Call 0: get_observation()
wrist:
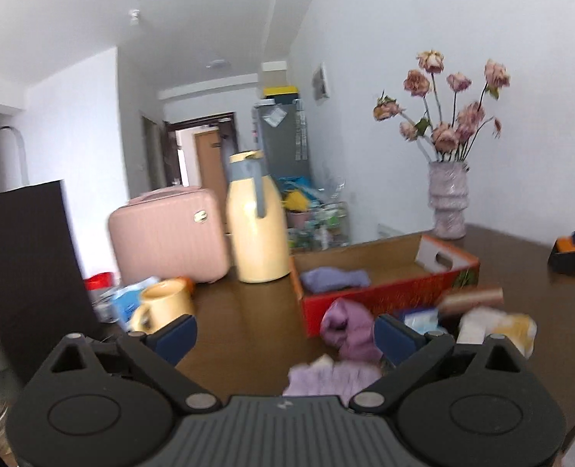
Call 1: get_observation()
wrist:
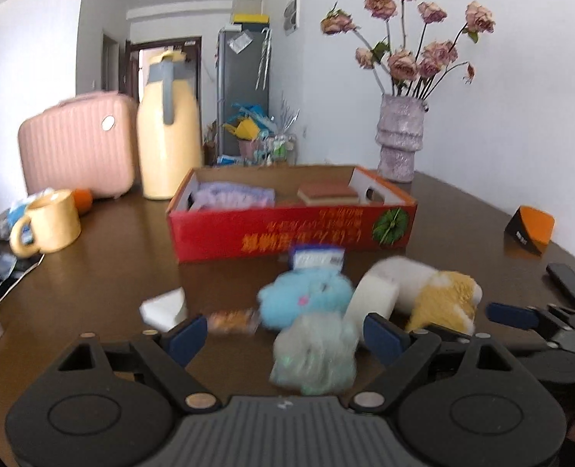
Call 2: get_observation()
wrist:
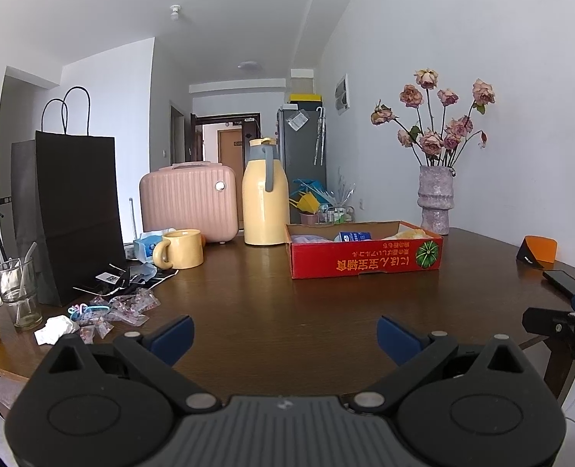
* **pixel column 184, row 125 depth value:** 13.6 feet.
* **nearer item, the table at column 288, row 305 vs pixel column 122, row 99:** The table at column 288, row 305.
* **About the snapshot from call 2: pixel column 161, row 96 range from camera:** 9.7 feet.
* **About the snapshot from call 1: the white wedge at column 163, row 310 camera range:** 0.8 feet.
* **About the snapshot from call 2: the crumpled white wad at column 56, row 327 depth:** 1.0 feet.
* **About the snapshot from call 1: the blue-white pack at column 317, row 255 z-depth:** 0.9 feet.
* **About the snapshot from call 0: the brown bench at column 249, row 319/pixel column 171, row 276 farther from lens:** Pixel column 171, row 276.
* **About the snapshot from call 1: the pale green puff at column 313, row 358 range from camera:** 0.6 feet.
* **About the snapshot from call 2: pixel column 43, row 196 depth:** 1.2 feet.
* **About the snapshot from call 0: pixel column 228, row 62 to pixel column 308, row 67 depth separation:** 3.0 feet.
